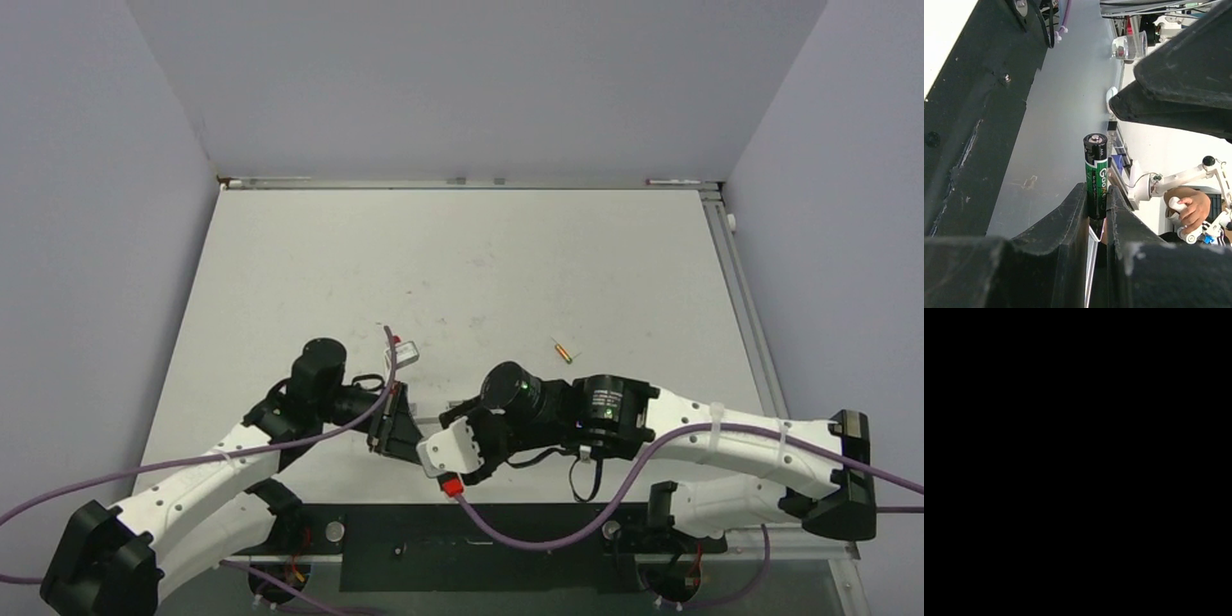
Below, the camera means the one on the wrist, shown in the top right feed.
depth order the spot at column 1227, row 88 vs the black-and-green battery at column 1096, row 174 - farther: the black-and-green battery at column 1096, row 174
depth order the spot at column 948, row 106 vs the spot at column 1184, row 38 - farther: the spot at column 948, row 106
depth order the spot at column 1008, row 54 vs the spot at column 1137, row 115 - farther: the spot at column 1008, row 54
